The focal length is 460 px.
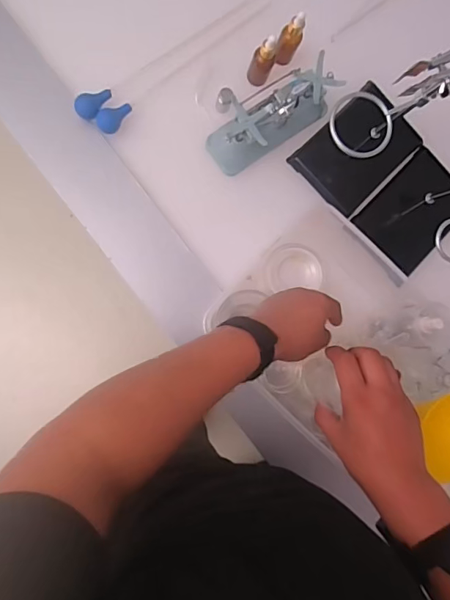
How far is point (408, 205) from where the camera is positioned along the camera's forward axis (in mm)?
792

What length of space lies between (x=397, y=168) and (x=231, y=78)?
301 millimetres

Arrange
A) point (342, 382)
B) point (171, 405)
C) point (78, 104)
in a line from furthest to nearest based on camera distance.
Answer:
point (78, 104) > point (342, 382) > point (171, 405)

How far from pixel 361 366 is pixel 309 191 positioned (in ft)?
1.014

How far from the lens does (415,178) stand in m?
0.769

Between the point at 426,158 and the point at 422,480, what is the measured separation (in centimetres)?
52.4

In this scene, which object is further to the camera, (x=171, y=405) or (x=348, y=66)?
(x=348, y=66)

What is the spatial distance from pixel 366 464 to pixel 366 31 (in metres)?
0.633

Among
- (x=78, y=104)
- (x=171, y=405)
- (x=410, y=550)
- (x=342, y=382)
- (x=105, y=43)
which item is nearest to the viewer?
(x=171, y=405)

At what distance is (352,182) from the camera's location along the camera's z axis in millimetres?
830

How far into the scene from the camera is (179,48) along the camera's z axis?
69.3 cm

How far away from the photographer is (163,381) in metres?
0.370

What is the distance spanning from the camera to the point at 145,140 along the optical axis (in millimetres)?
667

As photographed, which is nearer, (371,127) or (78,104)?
(78,104)

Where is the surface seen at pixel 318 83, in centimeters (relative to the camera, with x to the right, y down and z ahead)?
(13.0, -30.0, 63.4)

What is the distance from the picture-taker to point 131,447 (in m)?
0.339

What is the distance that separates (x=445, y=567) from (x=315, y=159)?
0.671 meters

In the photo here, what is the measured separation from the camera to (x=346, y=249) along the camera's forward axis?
0.694 m

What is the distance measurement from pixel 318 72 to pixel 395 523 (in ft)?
1.844

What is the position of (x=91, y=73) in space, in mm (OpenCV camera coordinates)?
(-201, -340, 686)

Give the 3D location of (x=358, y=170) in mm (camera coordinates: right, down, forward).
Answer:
(238, -231, 816)

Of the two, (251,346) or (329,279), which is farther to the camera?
(329,279)

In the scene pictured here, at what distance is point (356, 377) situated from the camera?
1.586 feet
